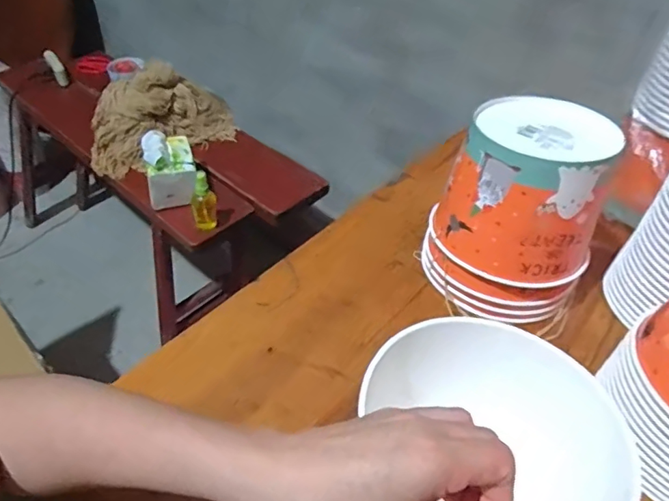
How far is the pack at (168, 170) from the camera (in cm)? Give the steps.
Edges: (158, 130), (172, 207)
Physical span ≈ 16.1 cm
Apparent span = √((172 - 158)² + (207 - 130)²) = 78 px
Focal length ≈ 500 px
Distance = focal length · physical span / apparent span = 500 · 16.1 / 78 = 103.2 cm
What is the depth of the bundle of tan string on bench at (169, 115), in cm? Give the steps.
Edges: (91, 162), (232, 112)
Physical span ≈ 34.8 cm
Apparent span = √((232 - 91)² + (162 - 112)²) = 150 px
Distance = focal length · physical span / apparent span = 500 · 34.8 / 150 = 116.0 cm
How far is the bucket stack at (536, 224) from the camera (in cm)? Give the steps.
Edges: (552, 98), (484, 317)
Physical span ≈ 24.5 cm
Apparent span = √((552 - 484)² + (317 - 98)²) = 229 px
Distance = focal length · physical span / apparent span = 500 · 24.5 / 229 = 53.5 cm
